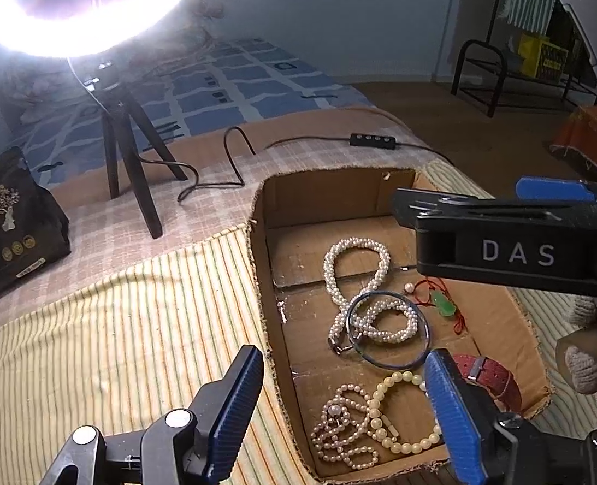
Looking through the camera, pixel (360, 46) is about 63.8 inches away.
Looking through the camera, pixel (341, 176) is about 12.9 inches away.
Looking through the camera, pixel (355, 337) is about 10.0 inches away.
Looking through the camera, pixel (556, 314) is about 10.5 inches away.
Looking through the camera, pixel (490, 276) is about 3.2 inches away.
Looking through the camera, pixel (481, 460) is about 2.2 inches away.
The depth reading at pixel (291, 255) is 12.6 inches.
